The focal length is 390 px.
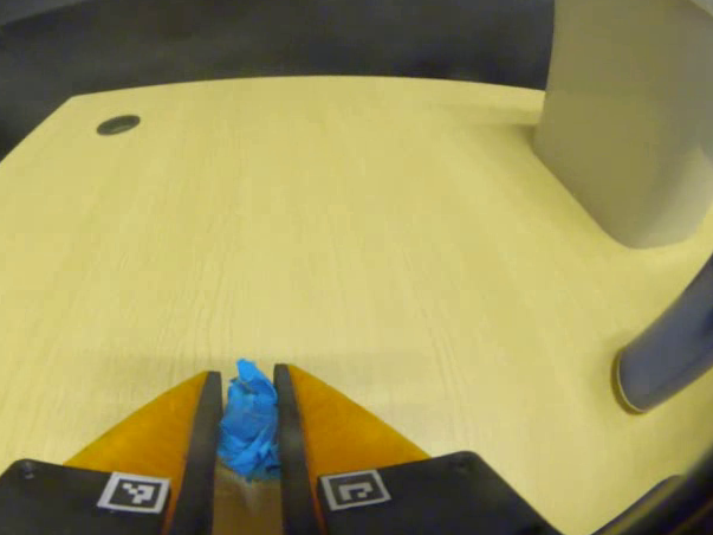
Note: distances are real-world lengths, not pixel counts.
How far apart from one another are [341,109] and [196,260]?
315 mm

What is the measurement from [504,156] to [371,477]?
1.382 feet

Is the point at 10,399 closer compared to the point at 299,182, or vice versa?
the point at 10,399

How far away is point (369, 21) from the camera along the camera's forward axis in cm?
51.5

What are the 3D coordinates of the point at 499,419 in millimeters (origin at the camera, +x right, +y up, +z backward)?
(90, -100, -195)

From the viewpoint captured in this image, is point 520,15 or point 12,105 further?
point 520,15

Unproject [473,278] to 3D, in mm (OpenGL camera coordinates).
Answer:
(86, -11, -267)

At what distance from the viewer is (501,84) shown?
2.186 feet

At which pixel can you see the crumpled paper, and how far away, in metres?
(250, 424), 0.114 metres

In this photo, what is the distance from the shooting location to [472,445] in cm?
18.2

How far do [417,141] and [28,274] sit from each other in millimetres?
404

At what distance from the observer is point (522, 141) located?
0.449m

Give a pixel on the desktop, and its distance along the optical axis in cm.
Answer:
(233,227), 26.6 cm

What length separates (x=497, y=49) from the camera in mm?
601

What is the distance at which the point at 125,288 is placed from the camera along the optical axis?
0.210 metres

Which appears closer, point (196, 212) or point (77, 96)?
point (196, 212)

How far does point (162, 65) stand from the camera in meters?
0.480

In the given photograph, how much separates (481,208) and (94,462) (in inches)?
13.19

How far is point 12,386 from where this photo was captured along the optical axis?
140mm
